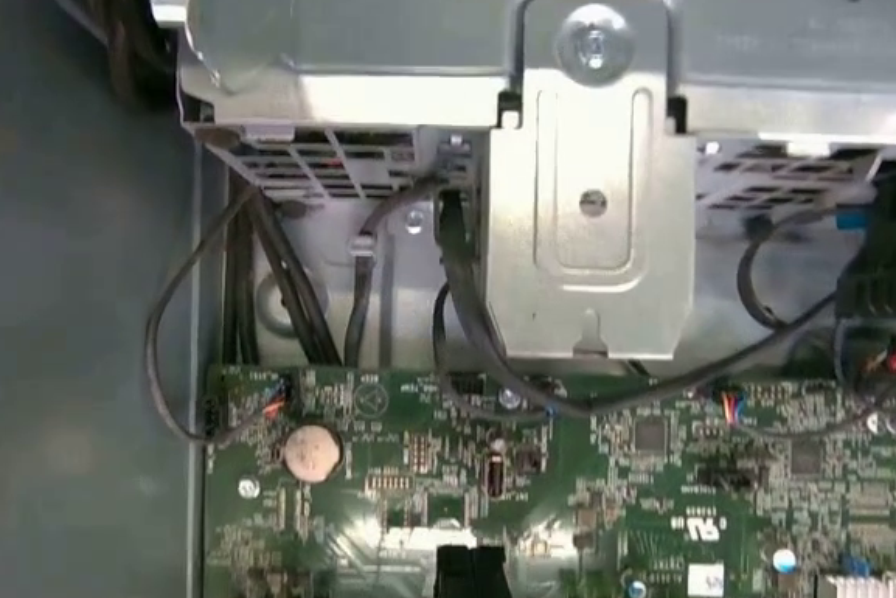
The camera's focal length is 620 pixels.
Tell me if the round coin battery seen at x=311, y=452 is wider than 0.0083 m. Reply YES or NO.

YES

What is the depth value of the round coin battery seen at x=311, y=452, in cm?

21.8 cm

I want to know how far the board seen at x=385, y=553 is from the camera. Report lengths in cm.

22.4 cm

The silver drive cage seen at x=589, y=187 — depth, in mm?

142 mm

